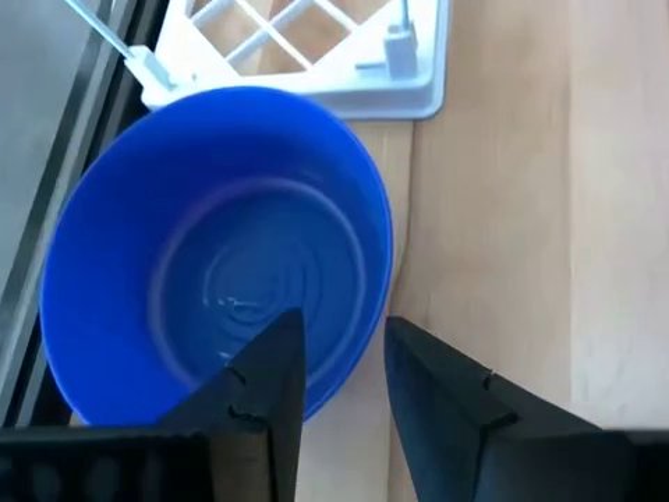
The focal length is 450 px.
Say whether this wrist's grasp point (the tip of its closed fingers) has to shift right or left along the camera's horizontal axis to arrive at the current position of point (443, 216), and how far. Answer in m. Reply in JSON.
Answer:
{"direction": "right", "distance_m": 0.037}

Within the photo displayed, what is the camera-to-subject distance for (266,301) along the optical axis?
0.566 ft

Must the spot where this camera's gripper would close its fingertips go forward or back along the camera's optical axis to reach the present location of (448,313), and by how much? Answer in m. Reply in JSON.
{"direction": "forward", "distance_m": 0.047}

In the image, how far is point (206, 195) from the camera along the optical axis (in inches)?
7.12

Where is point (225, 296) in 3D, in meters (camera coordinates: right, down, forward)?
(-0.044, 0.018, 0.177)

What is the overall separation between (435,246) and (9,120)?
189.7 centimetres

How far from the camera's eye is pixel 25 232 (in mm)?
1365

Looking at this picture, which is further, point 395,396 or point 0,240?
point 0,240

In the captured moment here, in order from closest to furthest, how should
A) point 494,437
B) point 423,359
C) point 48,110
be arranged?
point 494,437 → point 423,359 → point 48,110

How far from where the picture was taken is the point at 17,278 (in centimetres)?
131.5

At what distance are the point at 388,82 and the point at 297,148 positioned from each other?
4.5cm

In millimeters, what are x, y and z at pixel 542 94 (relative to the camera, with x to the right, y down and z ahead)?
(77, -58, 173)

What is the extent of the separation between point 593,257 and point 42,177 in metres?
1.662

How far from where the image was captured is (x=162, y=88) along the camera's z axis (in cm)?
19.7

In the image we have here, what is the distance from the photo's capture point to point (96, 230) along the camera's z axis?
0.161 meters

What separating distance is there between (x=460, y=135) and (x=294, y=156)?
6.4 cm

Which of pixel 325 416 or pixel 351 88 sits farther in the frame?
pixel 351 88

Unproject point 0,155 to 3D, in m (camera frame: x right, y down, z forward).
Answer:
(-1.176, -0.336, 1.503)

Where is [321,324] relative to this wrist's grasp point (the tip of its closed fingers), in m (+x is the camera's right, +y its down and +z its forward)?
(-0.008, 0.007, 0.055)

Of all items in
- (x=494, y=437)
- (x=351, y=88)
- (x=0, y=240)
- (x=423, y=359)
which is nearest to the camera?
(x=494, y=437)

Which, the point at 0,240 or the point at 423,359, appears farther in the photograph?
the point at 0,240

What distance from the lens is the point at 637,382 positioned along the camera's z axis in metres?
0.138

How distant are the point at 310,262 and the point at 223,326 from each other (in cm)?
4.2

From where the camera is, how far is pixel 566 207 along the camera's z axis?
6.22 inches

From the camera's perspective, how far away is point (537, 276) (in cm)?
15.3

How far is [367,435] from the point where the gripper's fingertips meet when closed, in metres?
0.059

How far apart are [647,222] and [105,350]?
0.609 ft
